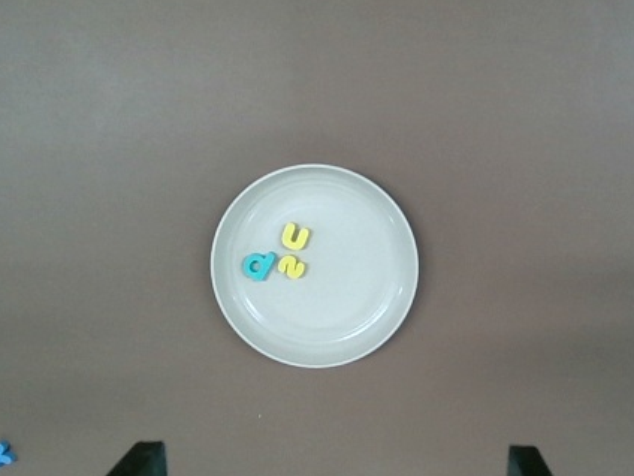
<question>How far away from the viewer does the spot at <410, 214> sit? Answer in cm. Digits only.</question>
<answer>56.5</answer>
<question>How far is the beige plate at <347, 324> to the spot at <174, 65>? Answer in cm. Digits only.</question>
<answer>30.0</answer>
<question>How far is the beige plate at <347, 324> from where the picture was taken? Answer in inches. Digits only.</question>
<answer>22.8</answer>
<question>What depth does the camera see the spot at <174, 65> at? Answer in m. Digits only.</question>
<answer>0.568</answer>
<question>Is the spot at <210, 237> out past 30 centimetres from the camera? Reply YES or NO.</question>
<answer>YES</answer>
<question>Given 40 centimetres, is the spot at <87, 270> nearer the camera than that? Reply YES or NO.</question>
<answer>NO</answer>
